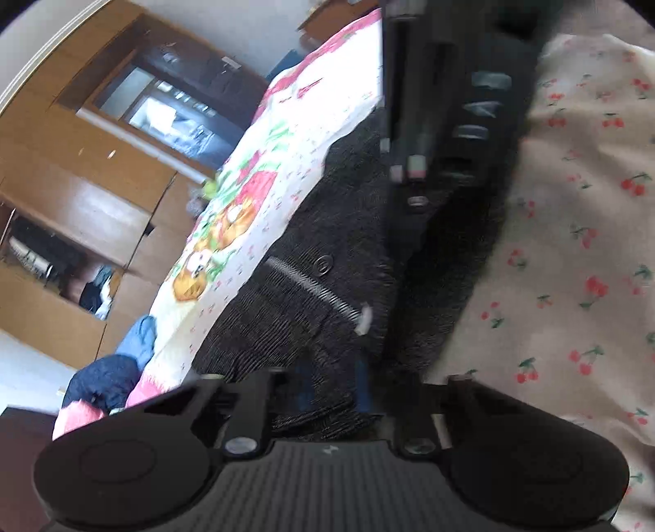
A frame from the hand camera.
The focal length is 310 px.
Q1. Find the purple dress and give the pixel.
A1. There isn't a purple dress in this view.

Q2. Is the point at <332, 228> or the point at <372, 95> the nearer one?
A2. the point at <332, 228>

